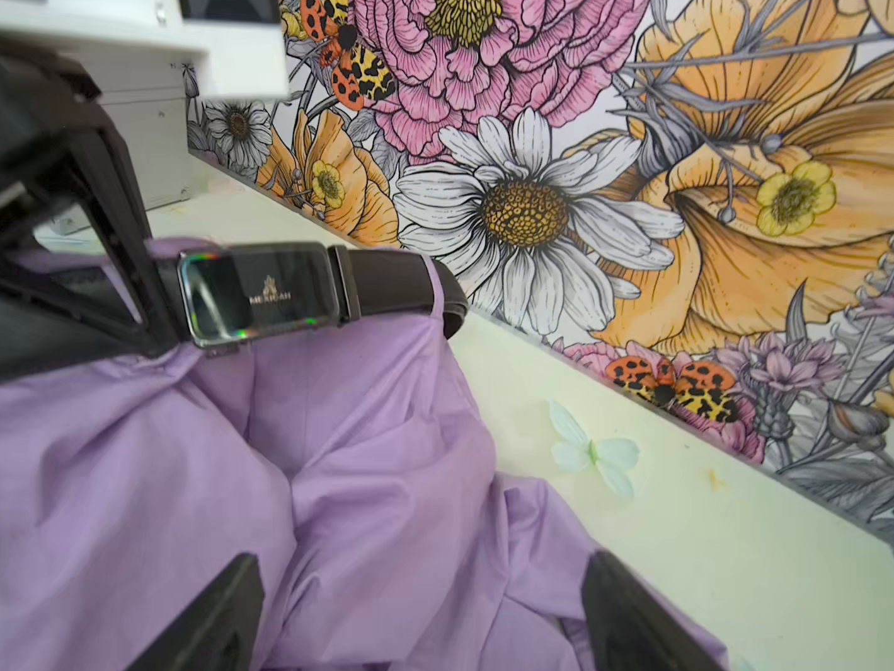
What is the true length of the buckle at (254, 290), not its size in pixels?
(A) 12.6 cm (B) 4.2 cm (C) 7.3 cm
(C) 7.3 cm
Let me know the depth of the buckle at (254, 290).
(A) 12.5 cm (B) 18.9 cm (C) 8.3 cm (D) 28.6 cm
(B) 18.9 cm
